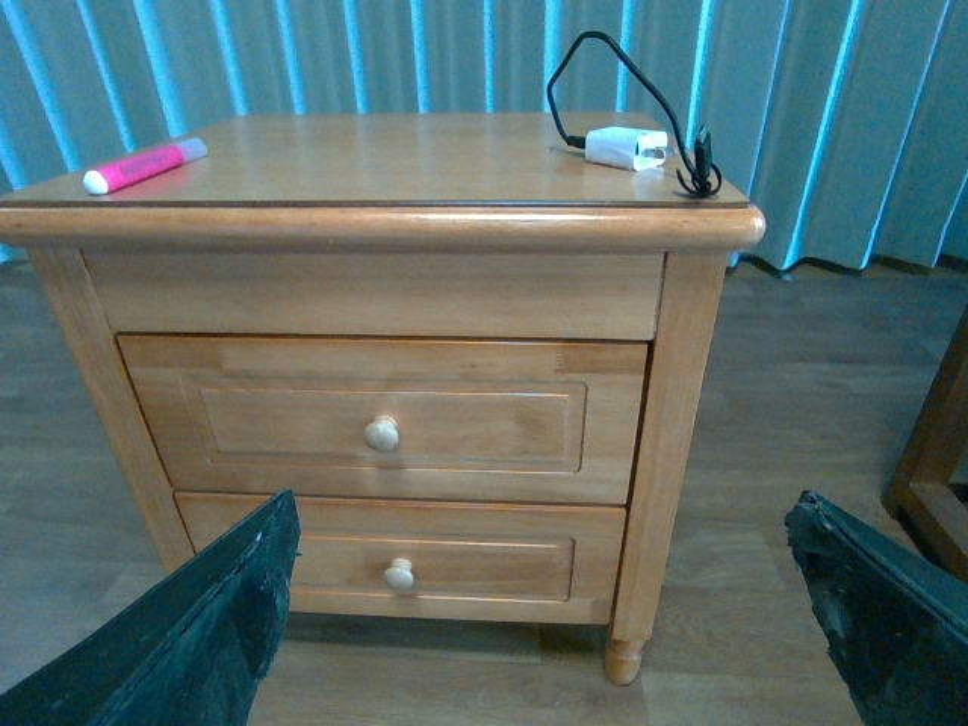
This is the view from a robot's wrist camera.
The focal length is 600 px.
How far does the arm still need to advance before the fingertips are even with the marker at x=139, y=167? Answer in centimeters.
35.2
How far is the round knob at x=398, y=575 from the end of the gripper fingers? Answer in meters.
0.442
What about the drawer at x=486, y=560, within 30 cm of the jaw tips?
no
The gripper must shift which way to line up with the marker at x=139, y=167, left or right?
left
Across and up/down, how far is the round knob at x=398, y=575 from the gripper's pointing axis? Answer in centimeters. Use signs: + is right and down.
(-8.2, 33.5)
